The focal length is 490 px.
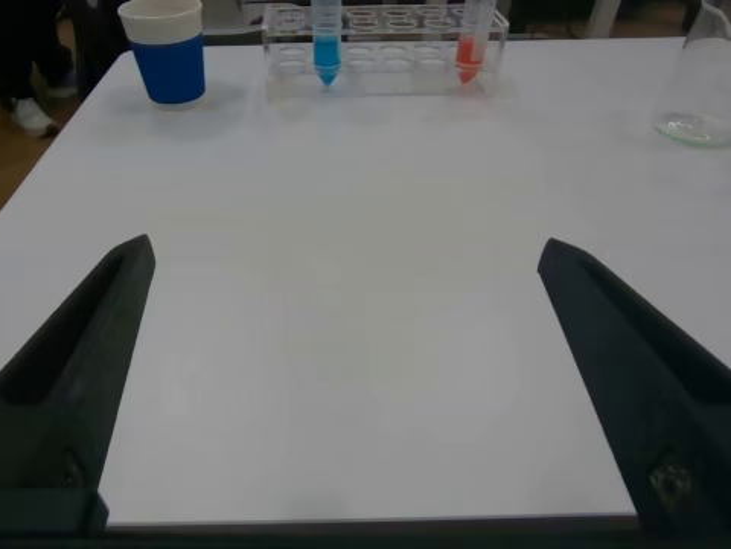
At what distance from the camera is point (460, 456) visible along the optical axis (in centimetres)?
23.9

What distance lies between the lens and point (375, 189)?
39.6cm

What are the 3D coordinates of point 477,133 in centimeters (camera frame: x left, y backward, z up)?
(-10.3, -47.2, 13.1)

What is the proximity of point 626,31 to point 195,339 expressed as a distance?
10.967ft

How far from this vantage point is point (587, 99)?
534 mm

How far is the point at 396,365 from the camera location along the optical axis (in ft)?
0.901

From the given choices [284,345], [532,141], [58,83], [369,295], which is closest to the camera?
[284,345]

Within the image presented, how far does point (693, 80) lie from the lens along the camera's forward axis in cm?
44.4

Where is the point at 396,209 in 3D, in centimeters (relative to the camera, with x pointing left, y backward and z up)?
(-2.2, -37.9, 4.9)

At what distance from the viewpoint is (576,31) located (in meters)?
2.935

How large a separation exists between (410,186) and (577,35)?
2.971 m

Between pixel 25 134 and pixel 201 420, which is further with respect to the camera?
pixel 25 134

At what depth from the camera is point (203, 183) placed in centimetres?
38.9

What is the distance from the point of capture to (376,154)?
434 mm

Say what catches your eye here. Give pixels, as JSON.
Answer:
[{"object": "beaker", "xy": [724, 84]}]

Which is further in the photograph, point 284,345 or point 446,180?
point 446,180

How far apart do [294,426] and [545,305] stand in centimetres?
17.1

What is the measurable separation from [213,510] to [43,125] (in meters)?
2.152
